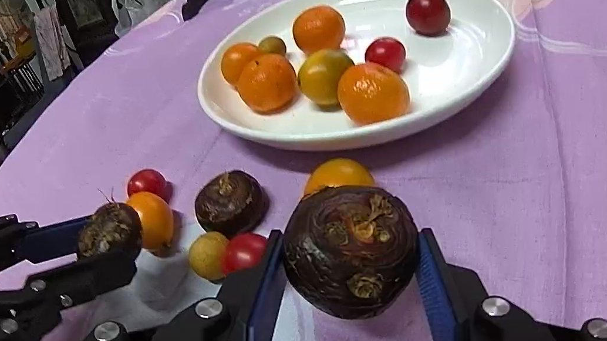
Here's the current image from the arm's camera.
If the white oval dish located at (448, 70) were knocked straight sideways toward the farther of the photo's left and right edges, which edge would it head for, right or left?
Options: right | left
left
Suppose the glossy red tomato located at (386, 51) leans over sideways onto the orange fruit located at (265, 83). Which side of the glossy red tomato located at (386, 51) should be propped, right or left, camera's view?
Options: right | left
left
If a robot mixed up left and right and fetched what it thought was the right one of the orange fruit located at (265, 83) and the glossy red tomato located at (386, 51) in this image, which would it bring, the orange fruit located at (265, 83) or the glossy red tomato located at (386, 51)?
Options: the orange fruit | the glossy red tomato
the orange fruit
